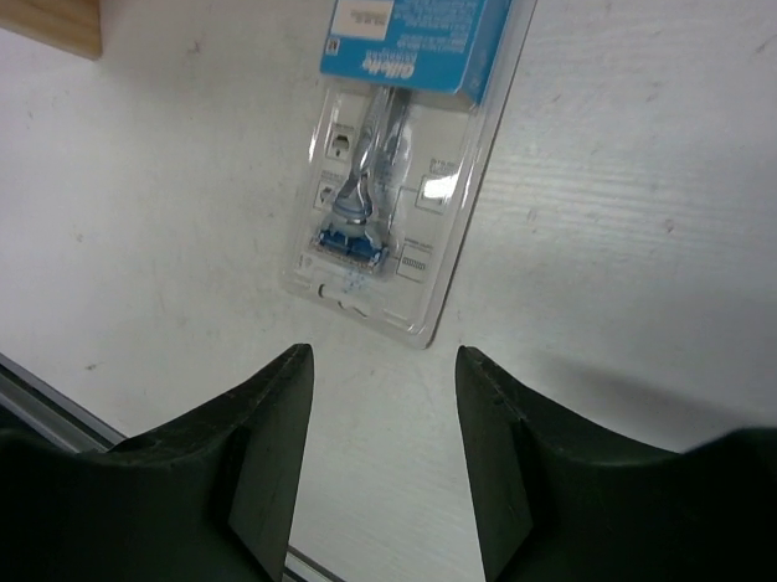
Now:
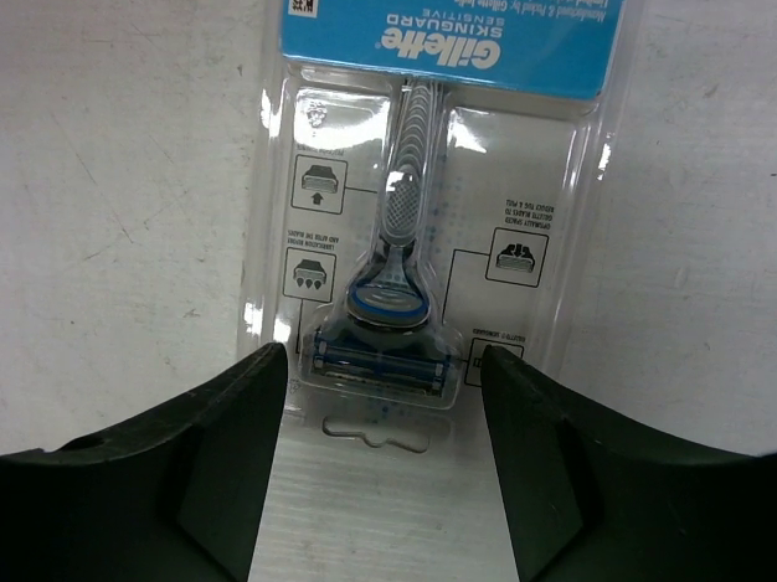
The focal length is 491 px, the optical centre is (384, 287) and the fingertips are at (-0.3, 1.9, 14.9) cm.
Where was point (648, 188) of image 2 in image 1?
[516, 155]
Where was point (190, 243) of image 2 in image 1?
[277, 175]
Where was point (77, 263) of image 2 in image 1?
[226, 182]
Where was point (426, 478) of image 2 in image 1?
[368, 335]
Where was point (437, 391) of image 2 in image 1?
[372, 267]
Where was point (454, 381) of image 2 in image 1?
[385, 266]
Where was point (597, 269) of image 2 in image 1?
[479, 206]
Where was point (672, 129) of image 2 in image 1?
[531, 121]
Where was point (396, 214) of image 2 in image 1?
[359, 158]
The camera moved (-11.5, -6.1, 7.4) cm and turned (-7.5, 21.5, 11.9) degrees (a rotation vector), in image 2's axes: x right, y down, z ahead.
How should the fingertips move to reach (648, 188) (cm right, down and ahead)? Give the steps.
Same point in image 1: (516, 155)
Lens distortion: small
With the camera's turn undone = (516, 155) rotated by (7.5, -21.5, -11.9) degrees = (294, 80)
Disparity in x = 294 - 648 = -354 px
Pixels from centre = 294 - 384 = -90 px
Depth = (focal length · move right - pixels from centre · move ahead) / disparity = (491 · (-11.5) - (-90) · 7.4) / (-354) = (-5646.5 - (-666)) / (-354) = -4980.5 / (-354) = 14.1 cm
Right of the camera = (x - centre x) · depth / focal length = (648 - 384) · 14.1 / 491 = 7.6 cm
Down from the camera = (y - centre y) · depth / focal length = (188 - 287) · 14.1 / 491 = -2.8 cm
Offset = (right, down, depth) - fingertips = (7.6, -2.8, 14.1) - (-0.3, 1.9, 14.9) = (7.9, -4.7, -0.8) cm
If I closed now, would that point be between the fingertips? no
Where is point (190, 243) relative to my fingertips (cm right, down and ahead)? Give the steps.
Same point in image 1: (277, 175)
Lens distortion: small
With the camera's turn undone = (277, 175) rotated by (7.5, -21.5, -11.9) degrees = (11, 129)
Disparity in x = 11 - 190 = -179 px
Pixels from centre = 11 - 384 = -373 px
Depth = (focal length · move right - pixels from centre · move ahead) / disparity = (491 · (-11.5) - (-373) · 7.4) / (-179) = (-5646.5 - (-2760.2)) / (-179) = -2886.3 / (-179) = 16.1 cm
Right of the camera = (x - centre x) · depth / focal length = (190 - 384) · 16.1 / 491 = -6.4 cm
Down from the camera = (y - centre y) · depth / focal length = (243 - 287) · 16.1 / 491 = -1.4 cm
Offset = (right, down, depth) - fingertips = (-6.4, -1.4, 16.1) - (-0.3, 1.9, 14.9) = (-6.1, -3.3, 1.2) cm
If I closed now, would that point be between the fingertips? no
